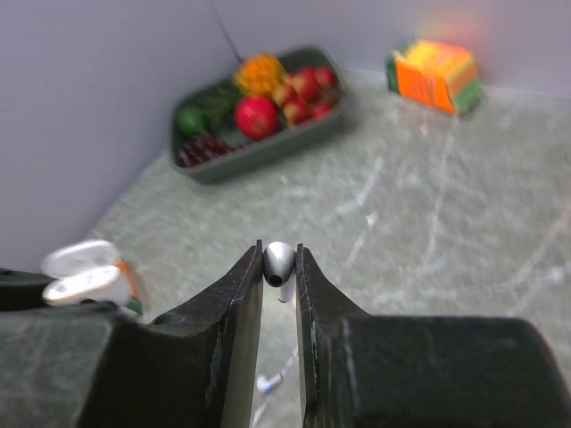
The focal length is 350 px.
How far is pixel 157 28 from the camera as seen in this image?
0.724m

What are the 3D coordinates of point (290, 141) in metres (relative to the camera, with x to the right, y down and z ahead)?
(-0.003, -0.124, 0.613)

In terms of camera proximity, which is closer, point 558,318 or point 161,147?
point 558,318

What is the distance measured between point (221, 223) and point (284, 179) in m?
0.133

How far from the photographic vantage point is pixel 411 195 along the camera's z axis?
0.528 metres

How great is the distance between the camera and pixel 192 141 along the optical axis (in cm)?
68.3

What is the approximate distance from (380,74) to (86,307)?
665 millimetres

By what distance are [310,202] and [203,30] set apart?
0.528m

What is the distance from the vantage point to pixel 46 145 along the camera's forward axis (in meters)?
0.628

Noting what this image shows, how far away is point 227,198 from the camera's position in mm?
638

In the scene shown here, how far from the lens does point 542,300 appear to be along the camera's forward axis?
1.307 feet

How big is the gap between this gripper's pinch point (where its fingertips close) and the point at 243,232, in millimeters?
442

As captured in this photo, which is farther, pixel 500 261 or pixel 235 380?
pixel 500 261

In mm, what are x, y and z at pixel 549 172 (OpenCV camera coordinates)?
(357, -55, 482)

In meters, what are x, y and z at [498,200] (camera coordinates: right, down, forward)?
(0.286, -0.016, 0.483)

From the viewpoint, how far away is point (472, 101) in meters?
0.585

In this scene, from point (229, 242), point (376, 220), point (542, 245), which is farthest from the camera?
point (229, 242)

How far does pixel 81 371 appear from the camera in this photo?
0.031 m

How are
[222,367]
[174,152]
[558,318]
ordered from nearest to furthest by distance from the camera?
[222,367]
[558,318]
[174,152]

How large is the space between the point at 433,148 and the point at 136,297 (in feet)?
1.774

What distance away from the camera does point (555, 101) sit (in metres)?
0.548

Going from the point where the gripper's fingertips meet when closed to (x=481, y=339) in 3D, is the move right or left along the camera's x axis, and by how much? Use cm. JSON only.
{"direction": "right", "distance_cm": 2.3}

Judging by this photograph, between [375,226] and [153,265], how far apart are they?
380mm

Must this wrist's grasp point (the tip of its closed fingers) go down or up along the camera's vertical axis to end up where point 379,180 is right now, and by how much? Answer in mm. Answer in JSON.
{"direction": "up", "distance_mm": 69}

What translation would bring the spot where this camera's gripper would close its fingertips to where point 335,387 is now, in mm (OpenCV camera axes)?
(10, -1, -114)

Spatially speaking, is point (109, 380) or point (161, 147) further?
point (161, 147)

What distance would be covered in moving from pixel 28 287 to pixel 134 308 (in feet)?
0.986
